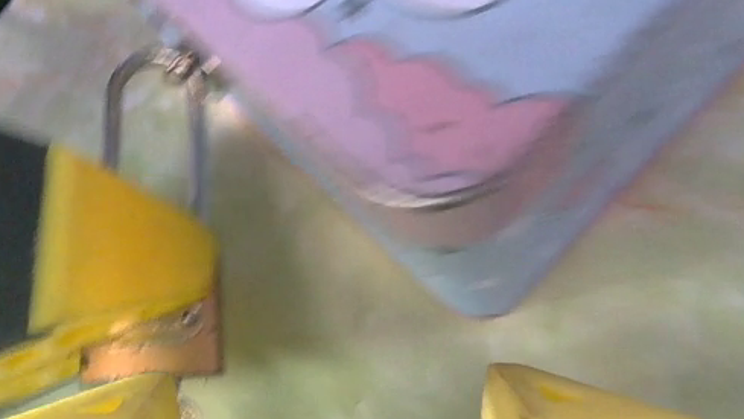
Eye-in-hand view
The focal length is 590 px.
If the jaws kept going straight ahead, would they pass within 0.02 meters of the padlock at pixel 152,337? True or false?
false

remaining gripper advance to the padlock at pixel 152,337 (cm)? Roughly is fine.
About 3 centimeters.

